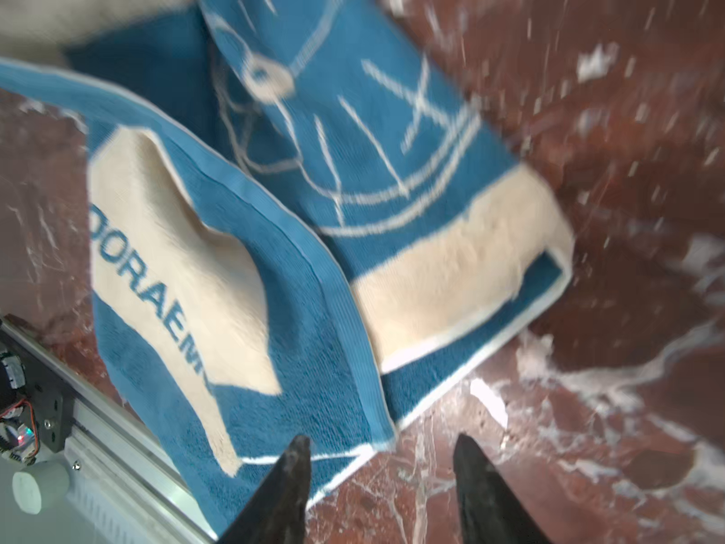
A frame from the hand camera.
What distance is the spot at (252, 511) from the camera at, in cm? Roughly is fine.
It's 7 centimeters away.
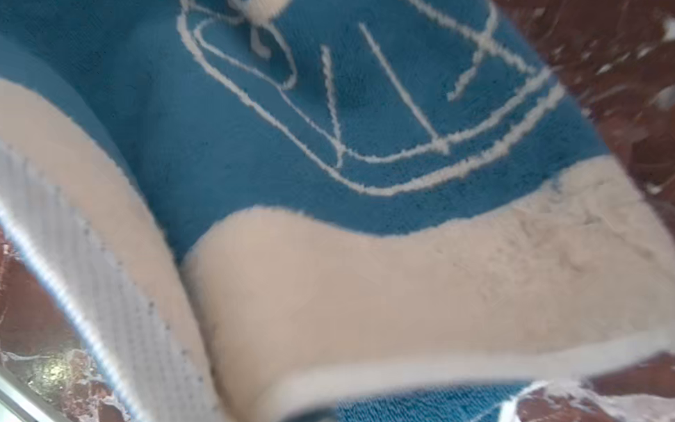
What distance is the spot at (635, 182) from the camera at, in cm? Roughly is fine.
It's 21 centimeters away.
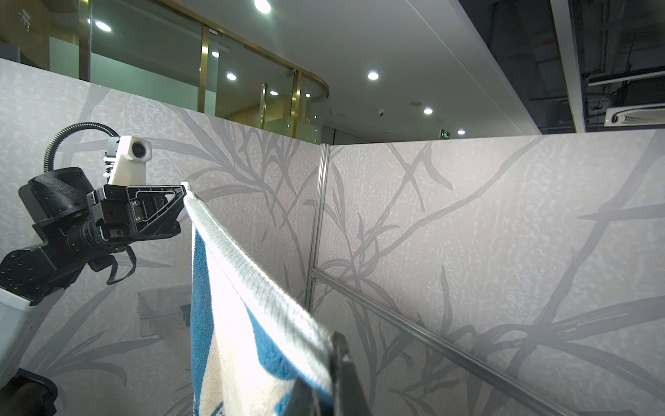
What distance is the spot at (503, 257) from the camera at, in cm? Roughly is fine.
It's 59 centimeters away.
